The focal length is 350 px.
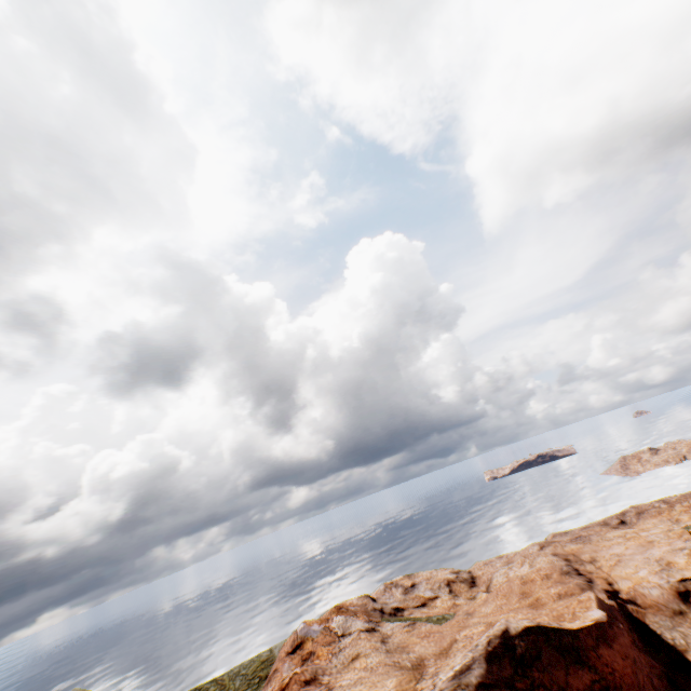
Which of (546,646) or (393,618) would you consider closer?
(546,646)

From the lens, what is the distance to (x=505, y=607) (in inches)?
1118

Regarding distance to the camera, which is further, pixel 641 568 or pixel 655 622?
pixel 641 568

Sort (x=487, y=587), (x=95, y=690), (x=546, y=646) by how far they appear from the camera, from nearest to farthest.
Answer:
(x=546, y=646) → (x=487, y=587) → (x=95, y=690)

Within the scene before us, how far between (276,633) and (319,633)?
228 ft

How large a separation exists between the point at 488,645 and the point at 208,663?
280 ft

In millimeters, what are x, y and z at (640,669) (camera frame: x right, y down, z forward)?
(14289, 15700, 16719)

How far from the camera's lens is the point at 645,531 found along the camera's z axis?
3972cm

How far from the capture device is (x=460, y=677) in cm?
1395

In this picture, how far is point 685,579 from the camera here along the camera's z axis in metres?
28.3

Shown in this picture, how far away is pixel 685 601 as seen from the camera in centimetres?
2627

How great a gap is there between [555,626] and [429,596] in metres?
22.5

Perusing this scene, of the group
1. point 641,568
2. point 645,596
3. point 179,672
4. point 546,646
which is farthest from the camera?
point 179,672

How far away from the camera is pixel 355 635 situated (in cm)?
2153

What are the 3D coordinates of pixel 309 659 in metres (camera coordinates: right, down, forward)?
(-2.21, 19.15, 21.09)

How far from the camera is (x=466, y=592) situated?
3631 centimetres

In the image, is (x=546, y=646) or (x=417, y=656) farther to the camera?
(x=417, y=656)

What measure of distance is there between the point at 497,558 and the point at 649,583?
21.2 m

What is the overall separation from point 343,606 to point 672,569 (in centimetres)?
2831

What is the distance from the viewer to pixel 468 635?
20.3 meters

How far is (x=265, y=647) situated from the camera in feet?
230

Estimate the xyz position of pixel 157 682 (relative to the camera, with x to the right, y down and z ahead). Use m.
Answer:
(-38.92, 69.70, 71.38)

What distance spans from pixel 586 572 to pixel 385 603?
19.1 metres
